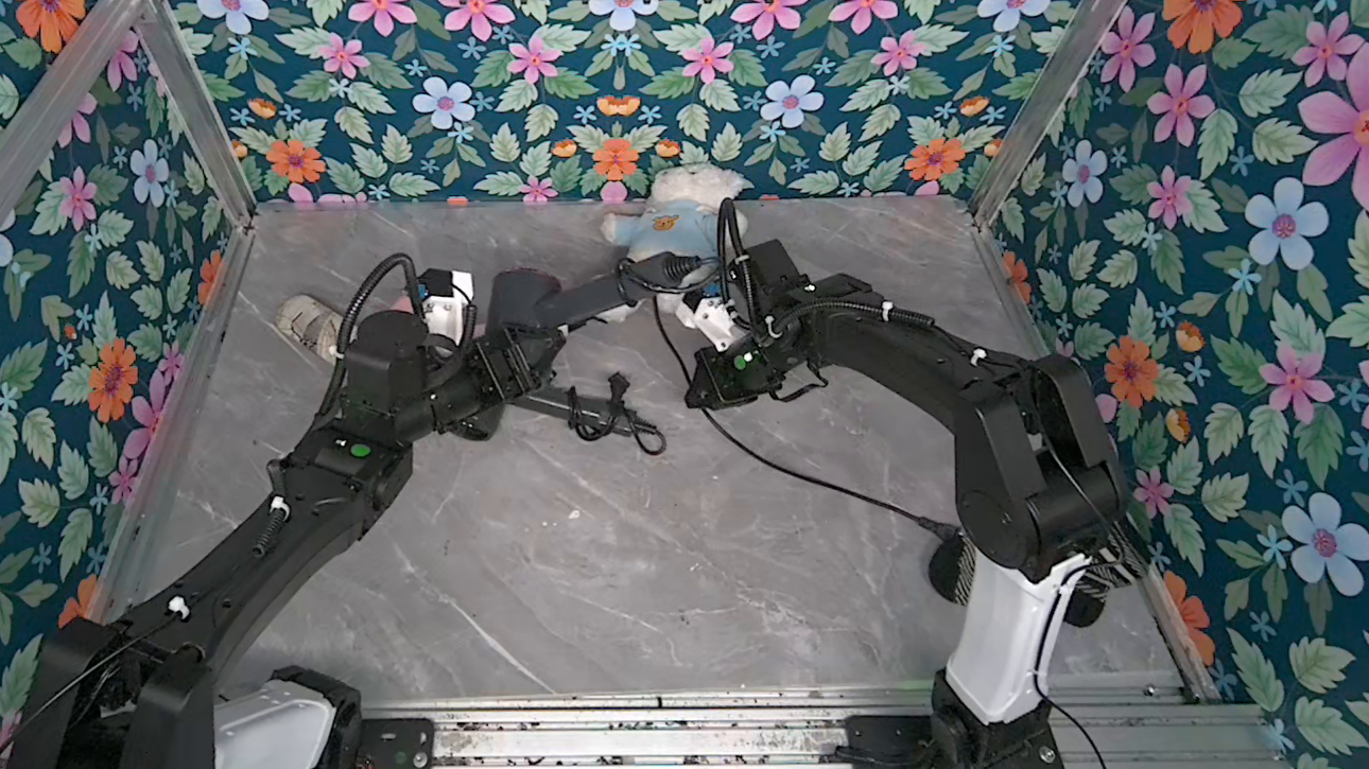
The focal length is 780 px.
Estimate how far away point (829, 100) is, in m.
1.114
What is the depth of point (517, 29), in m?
1.026
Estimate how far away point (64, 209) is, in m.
0.866
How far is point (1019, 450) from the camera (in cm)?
51.7
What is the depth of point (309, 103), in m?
1.115
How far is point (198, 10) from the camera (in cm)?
100.0
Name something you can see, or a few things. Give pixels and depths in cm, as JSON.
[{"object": "black cord of grey dryer", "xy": [650, 439], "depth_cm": 96.1}, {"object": "aluminium front rail", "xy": [1234, 759], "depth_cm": 76.5}]
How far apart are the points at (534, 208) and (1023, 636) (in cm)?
86.5
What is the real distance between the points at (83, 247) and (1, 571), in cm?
34.9
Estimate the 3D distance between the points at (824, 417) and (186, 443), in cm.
81.5
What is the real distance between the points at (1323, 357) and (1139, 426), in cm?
25.6
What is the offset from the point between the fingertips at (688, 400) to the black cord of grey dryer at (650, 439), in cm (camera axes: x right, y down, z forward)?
-4.5, 5.1, 1.8
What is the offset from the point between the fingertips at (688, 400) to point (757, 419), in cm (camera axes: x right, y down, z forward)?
9.5, 3.2, 4.8
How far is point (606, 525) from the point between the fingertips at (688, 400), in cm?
17.7
